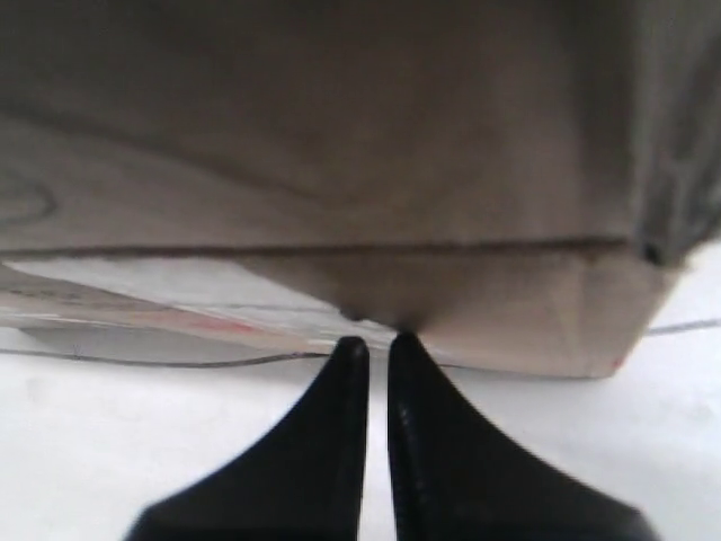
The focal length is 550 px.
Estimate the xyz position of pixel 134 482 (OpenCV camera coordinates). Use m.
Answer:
(-0.112, 0.117, 0.281)

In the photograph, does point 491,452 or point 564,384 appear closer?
point 491,452

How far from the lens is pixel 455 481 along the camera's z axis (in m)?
0.063

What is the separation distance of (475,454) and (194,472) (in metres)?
0.234

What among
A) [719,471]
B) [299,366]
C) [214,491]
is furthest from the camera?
[299,366]

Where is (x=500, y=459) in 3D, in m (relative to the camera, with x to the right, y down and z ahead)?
(0.018, 0.026, 0.070)

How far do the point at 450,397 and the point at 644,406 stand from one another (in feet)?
0.497

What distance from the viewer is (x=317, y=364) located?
0.260 metres

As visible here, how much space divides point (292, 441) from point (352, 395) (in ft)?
0.055

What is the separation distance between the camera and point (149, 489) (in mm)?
276

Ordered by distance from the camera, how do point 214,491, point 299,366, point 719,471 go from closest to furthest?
point 214,491
point 719,471
point 299,366

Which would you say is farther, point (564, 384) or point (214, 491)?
point (564, 384)

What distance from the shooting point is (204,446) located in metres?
0.271

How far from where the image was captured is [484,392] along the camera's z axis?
22.7cm

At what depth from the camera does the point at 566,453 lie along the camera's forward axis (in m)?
0.210

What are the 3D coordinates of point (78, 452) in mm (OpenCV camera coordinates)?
(-150, 109, 299)

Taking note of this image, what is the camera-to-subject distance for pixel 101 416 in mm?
301

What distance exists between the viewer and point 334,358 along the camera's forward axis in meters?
0.103

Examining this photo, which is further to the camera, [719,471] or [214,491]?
[719,471]

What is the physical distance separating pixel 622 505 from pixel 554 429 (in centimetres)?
16.9

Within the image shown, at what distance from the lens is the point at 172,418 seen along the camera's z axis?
0.930 feet

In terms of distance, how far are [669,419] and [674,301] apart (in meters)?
0.043

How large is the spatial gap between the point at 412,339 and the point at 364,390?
2.7 centimetres
